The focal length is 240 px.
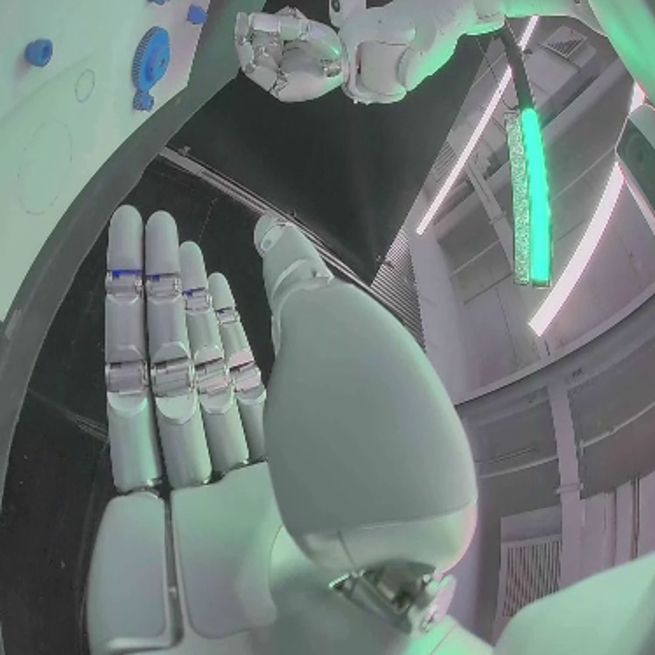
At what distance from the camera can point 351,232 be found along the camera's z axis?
1.27 m

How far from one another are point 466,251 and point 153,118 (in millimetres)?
3454

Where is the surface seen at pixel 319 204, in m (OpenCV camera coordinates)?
(-0.031, -0.501, 1.136)

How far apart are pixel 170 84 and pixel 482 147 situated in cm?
390.2

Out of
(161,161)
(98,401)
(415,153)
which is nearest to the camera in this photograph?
(98,401)

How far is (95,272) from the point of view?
0.50 meters

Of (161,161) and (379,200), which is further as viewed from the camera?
(379,200)

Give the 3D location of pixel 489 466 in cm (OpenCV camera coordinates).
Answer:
(166.6, 111.0, 196.2)

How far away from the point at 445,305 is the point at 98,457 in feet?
8.90

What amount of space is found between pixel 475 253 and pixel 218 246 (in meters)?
3.16

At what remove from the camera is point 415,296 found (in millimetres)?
1882

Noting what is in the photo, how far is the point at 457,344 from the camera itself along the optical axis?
2.25 m

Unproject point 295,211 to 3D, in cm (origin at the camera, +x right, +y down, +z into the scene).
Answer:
(-15.3, -46.3, 110.8)

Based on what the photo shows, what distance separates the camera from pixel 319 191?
1.10m

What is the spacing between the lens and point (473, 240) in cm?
283.0

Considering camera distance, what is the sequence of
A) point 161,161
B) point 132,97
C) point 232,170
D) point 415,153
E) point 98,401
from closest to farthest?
point 132,97 < point 98,401 < point 161,161 < point 232,170 < point 415,153

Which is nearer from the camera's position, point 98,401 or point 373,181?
point 98,401

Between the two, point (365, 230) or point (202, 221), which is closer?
point (202, 221)

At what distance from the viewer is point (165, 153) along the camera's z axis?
2.240ft

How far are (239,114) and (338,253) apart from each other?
30.56 inches

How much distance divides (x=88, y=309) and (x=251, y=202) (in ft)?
2.28

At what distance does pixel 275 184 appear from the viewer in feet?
3.33

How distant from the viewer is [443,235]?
3.08 m
